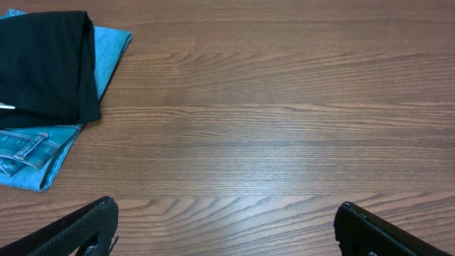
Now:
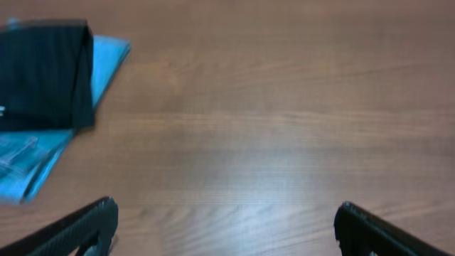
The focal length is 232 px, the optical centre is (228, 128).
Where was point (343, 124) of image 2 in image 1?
[342, 116]
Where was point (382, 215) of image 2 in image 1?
[376, 206]
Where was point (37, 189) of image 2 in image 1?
[51, 181]
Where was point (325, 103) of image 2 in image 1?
[326, 95]
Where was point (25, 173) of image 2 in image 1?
[40, 167]
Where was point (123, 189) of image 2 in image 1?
[131, 180]
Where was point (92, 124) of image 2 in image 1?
[99, 118]
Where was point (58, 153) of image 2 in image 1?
[68, 146]
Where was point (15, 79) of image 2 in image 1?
[22, 76]
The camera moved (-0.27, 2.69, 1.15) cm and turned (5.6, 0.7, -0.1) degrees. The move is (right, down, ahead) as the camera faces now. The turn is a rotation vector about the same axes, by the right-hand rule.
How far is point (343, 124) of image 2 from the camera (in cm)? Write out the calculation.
Same point in image 1: (342, 116)
Lens distortion: small
Corrected for the turn = (342, 116) rotated by (-5.6, -0.7, 0.1) degrees = (338, 139)
Disparity in y = 139 − 124 = 15 px
Pixels from centre = 139 − 128 = 11 px
Depth = (focal length × move down − pixels from centre × move ahead) ÷ disparity = (232 × 2.69 − 11 × 1.15) ÷ 15 = (624.08 − 12.65) ÷ 15 = 611.43 ÷ 15 = 40.8 cm
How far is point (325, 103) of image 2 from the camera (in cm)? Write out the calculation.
Same point in image 1: (326, 95)
Lens distortion: small
Corrected for the turn = (326, 95) rotated by (-5.6, -0.7, 0.1) degrees = (322, 118)
Disparity in y = 118 − 103 = 15 px
Pixels from centre = 118 − 128 = -10 px
Depth = (focal length × move down − pixels from centre × move ahead) ÷ disparity = (232 × 2.69 − (-10) × 1.15) ÷ 15 = (624.08 − (-11.5)) ÷ 15 = 635.58 ÷ 15 = 42.4 cm
